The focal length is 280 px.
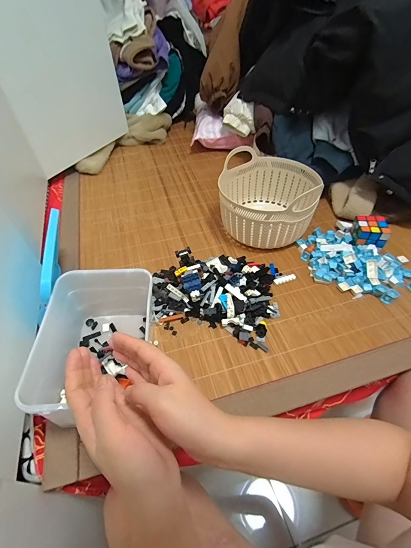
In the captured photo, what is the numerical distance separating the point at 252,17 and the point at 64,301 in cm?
87.3

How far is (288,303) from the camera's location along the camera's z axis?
1.819 ft

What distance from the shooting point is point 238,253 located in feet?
2.150

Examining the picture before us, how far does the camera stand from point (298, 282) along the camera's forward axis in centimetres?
58.8

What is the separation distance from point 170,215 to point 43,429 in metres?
0.533

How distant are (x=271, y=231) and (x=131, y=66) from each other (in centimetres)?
72.0

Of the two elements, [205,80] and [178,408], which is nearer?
[178,408]

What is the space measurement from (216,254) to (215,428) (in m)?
0.441

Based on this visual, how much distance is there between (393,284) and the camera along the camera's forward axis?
565 mm

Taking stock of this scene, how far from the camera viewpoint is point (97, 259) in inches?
25.40

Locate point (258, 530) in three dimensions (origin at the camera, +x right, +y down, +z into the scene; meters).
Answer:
(0.126, 0.617, 0.676)

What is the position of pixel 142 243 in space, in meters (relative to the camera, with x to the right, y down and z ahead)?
(-0.152, -0.074, 0.680)

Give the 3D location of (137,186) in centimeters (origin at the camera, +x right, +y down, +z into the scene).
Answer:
(-20.4, -26.1, 84.5)

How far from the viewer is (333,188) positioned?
76.1 centimetres

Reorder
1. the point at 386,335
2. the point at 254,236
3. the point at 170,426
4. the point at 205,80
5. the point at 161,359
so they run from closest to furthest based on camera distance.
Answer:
1. the point at 170,426
2. the point at 161,359
3. the point at 386,335
4. the point at 254,236
5. the point at 205,80

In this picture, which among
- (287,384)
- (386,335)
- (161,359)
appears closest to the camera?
(161,359)

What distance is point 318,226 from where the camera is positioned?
2.298 feet

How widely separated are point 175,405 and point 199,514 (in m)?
0.264

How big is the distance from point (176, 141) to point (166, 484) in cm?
104.0

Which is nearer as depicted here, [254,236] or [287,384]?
[287,384]

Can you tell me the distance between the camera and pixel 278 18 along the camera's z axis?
2.444 feet

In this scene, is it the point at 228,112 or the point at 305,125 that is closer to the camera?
the point at 305,125

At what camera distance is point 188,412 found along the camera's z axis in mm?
246
